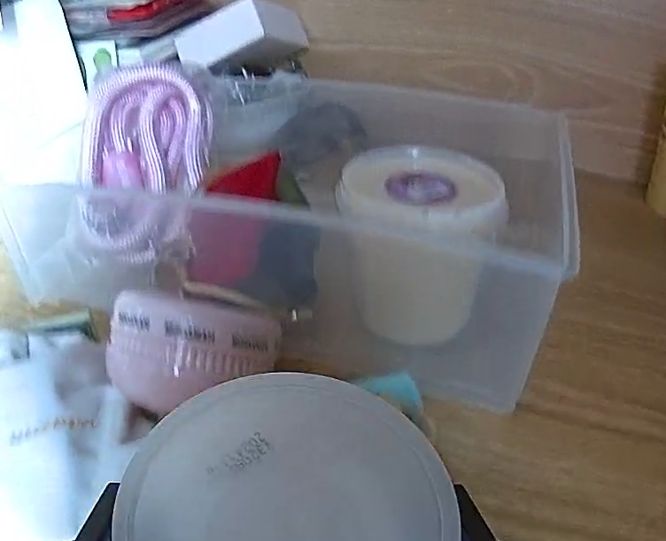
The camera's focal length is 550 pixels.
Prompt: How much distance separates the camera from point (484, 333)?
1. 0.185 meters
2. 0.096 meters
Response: 1.

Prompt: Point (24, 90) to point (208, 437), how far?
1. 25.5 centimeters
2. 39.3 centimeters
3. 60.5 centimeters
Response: 2.

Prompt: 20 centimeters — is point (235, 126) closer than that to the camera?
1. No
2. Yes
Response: 1.

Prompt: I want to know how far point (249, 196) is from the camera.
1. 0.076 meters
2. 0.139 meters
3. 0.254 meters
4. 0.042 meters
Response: 3.

